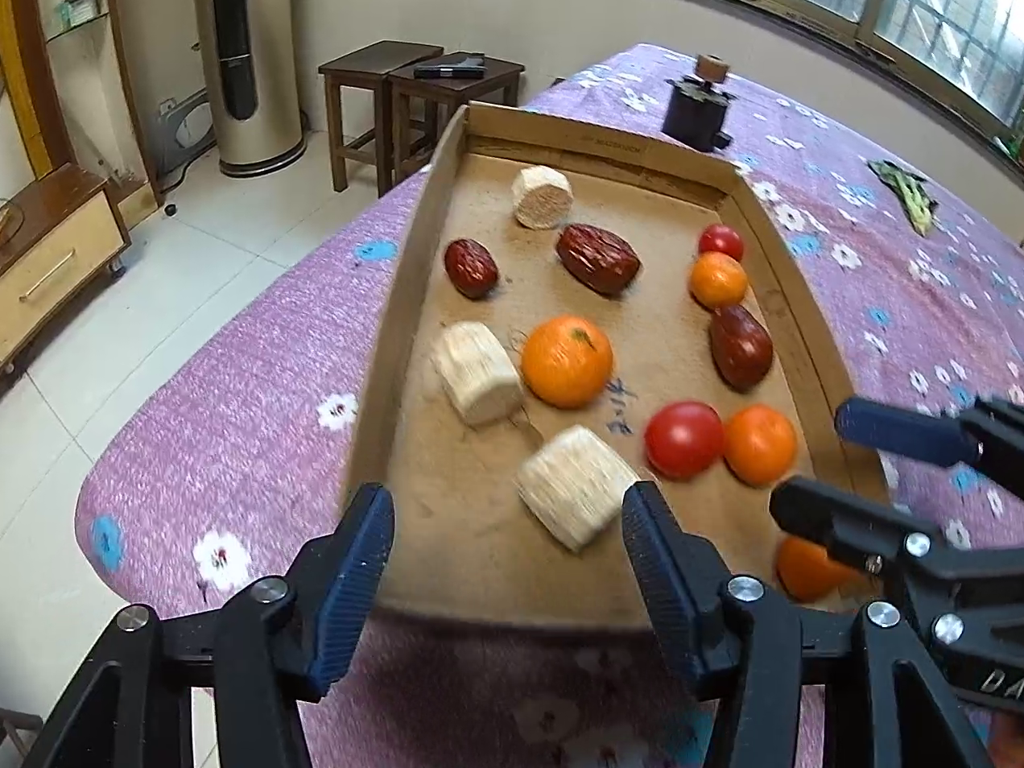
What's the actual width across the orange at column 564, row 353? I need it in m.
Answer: 0.034 m
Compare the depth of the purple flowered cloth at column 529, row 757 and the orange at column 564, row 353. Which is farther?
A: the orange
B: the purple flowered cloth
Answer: A
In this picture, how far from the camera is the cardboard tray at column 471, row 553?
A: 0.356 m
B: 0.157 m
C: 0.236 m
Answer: B
